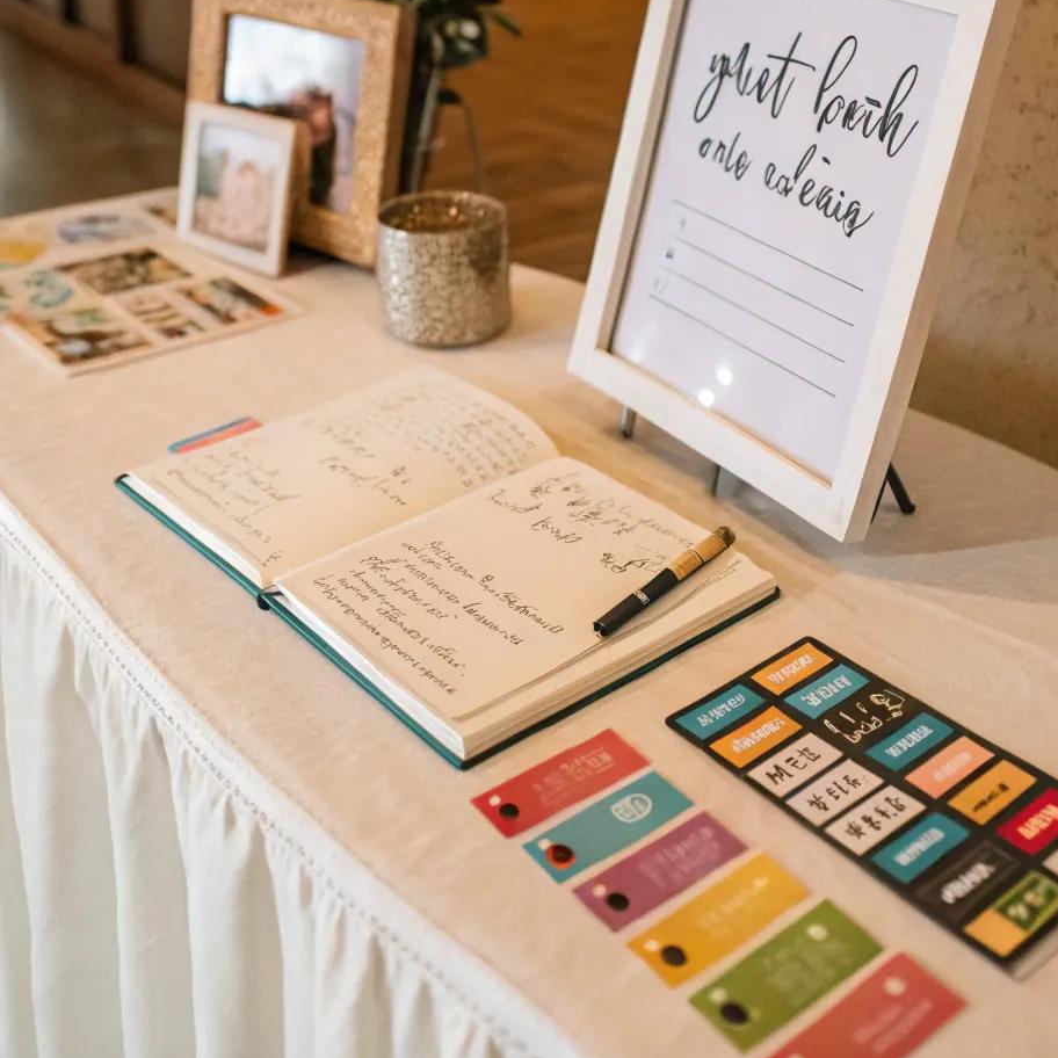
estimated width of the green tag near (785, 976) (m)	0.033
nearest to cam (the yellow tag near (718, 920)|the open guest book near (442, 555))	yellow tag
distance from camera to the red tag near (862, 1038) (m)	0.872
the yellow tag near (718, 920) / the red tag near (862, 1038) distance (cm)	8.5
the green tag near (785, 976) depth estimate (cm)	89.9
